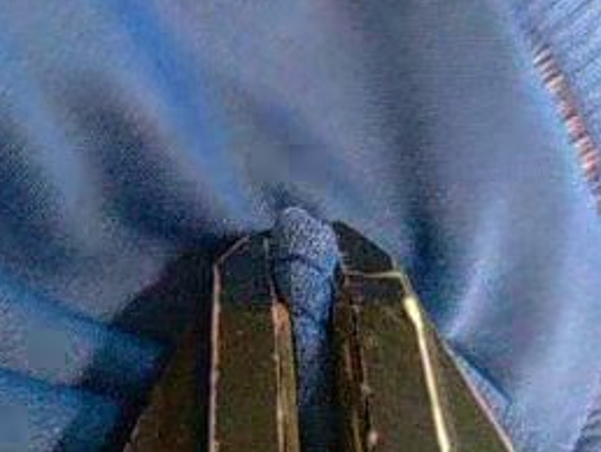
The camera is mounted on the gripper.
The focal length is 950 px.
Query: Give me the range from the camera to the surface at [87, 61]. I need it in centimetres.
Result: 9.2
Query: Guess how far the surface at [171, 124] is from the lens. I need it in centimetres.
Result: 9.7
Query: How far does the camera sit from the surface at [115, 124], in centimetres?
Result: 9.4
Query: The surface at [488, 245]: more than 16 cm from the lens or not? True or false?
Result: False
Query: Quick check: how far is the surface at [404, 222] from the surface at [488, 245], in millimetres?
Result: 10
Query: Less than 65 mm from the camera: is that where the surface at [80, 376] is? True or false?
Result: False
